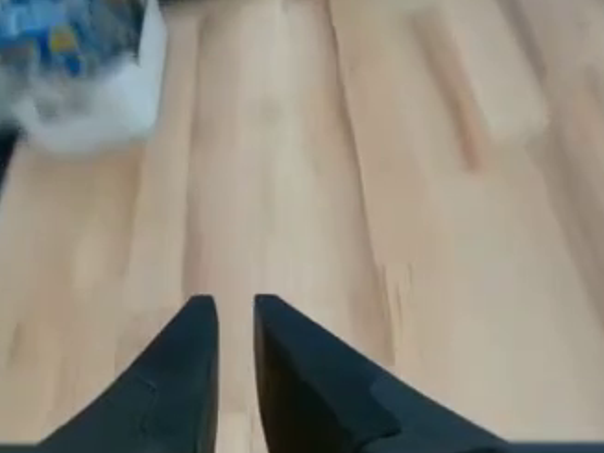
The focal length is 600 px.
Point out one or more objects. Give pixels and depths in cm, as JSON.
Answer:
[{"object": "white tray", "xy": [82, 97], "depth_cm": 49.2}]

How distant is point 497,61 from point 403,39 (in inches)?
3.53

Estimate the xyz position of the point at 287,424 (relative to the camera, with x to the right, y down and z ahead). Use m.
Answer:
(-0.002, 0.028, 0.086)

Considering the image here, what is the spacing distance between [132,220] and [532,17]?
15.40 inches

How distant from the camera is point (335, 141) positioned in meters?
0.517

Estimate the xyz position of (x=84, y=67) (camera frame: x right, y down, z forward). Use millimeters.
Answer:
(-187, -138, 491)

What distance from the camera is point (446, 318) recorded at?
39.8 centimetres

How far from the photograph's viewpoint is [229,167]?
0.524m

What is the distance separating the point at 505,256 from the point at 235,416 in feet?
0.661

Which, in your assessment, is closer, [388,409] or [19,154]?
[388,409]

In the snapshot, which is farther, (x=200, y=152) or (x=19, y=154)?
(x=19, y=154)

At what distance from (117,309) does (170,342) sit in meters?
0.390

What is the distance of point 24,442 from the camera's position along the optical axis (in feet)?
1.282

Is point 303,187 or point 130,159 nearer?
point 303,187

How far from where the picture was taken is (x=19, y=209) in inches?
21.62

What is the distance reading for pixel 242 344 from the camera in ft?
1.349

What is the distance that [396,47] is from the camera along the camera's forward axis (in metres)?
0.581

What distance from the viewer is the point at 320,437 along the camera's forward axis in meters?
0.073
